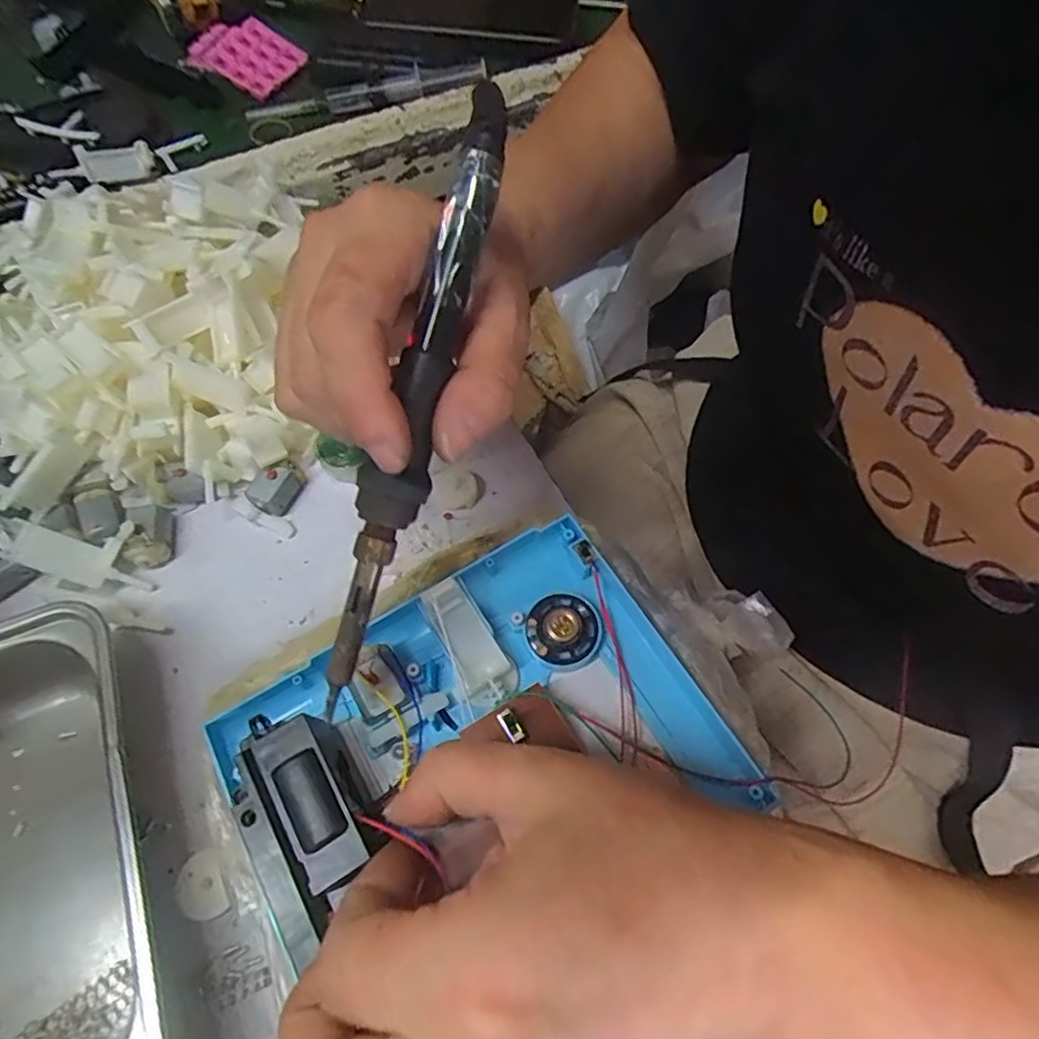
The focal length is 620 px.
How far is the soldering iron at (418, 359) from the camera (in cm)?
19.6
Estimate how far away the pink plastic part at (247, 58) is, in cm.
47.4
